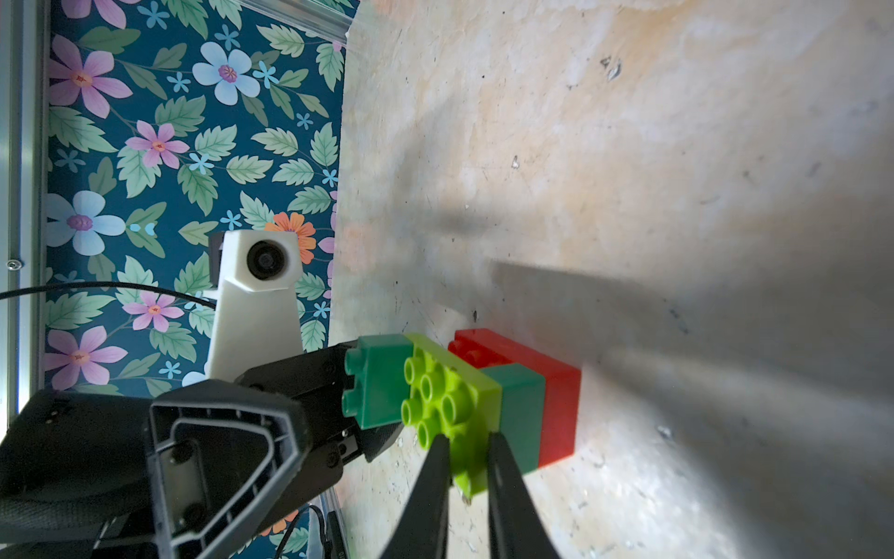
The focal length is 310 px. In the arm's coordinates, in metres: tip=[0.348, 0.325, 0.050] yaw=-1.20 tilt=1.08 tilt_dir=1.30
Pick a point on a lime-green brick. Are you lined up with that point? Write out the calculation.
Lime-green brick: at (449, 402)
Spot straight below the gripper: (553, 423)
Gap right in the picture ≈ 0.009 m, after correcting for the viewing angle (in raw pixels, the point is left of the landing spot)
Gap up in the picture ≈ 0.017 m
Picture right, in the arm's axes = (cos(yaw), sin(yaw)) = (cos(-1.20), sin(-1.20)) = (0.362, -0.932)
Picture up, in the arm's axes = (-sin(yaw), cos(yaw)) = (0.932, 0.362)
Move = gap right × picture right + gap up × picture up = 0.009 × (0.362, -0.932) + 0.017 × (0.932, 0.362) = (0.019, -0.002) m
Goal = tip + move = (0.348, 0.325) + (0.019, -0.002) = (0.367, 0.323) m
Distance to move = √(0.019² + (-0.002)²) = 0.019 m
Lined up (within 0.02 m)? 0.019 < 0.02, so yes
